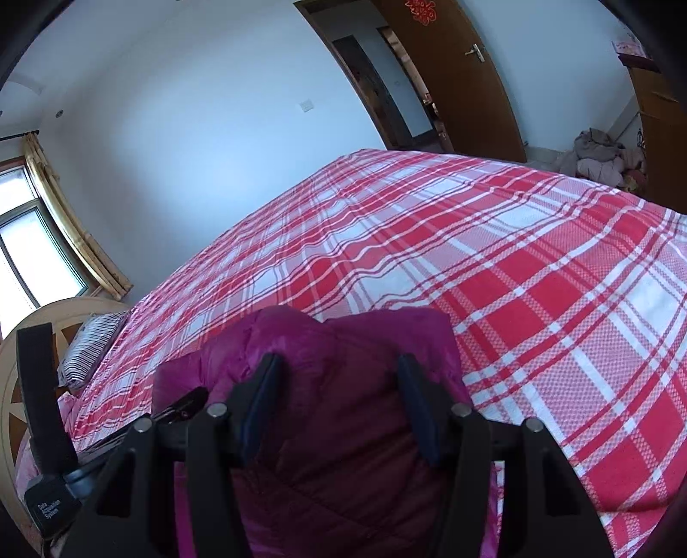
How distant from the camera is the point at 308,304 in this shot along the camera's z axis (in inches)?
12.07

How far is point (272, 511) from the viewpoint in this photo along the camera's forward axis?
85 mm

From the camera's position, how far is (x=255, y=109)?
1.596m

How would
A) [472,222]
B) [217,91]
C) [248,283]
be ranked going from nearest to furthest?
[472,222]
[248,283]
[217,91]

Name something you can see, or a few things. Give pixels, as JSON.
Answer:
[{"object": "wooden cabinet", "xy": [661, 129]}]

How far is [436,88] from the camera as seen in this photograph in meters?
1.711

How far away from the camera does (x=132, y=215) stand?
5.786ft

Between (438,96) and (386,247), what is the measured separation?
245.1cm

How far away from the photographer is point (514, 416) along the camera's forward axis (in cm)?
10.9

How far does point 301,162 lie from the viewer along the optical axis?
1.873 meters

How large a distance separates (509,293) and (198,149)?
2.241 metres

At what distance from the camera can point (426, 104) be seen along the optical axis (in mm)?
2739

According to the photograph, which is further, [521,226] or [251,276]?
[251,276]

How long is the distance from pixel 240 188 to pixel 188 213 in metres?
0.504

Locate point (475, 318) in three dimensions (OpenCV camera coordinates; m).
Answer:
(0.103, 0.019, 0.173)

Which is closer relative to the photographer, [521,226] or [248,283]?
[521,226]

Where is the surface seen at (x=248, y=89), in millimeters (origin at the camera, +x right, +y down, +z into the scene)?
(-667, -1561, 1496)

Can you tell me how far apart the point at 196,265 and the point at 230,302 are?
2.038 ft
